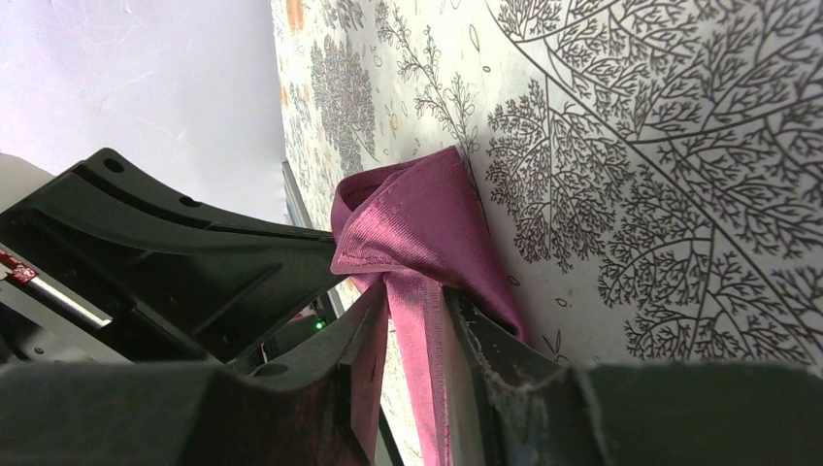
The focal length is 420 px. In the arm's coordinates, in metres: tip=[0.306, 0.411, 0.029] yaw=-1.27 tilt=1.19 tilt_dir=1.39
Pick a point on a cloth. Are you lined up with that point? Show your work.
Cloth: pixel (415, 245)
Where the gripper would land if lowered vertically: (419, 287)
Gap right in the picture ≈ 0.013 m
Gap up in the picture ≈ 0.024 m
Picture right, in the arm's axes = (cos(yaw), sin(yaw)) = (cos(-1.27), sin(-1.27)) = (0.296, -0.955)
Picture up, in the arm's axes = (-sin(yaw), cos(yaw)) = (0.955, 0.296)
Move = gap right * picture right + gap up * picture up = 0.013 * (0.296, -0.955) + 0.024 * (0.955, 0.296) = (0.027, -0.005) m
Goal = tip + move = (0.306, 0.411) + (0.027, -0.005) = (0.333, 0.406) m
Distance to move = sqrt(0.027^2 + (-0.005)^2) = 0.027 m
Lined up (within 0.02 m)? 0.027 >= 0.02, so no
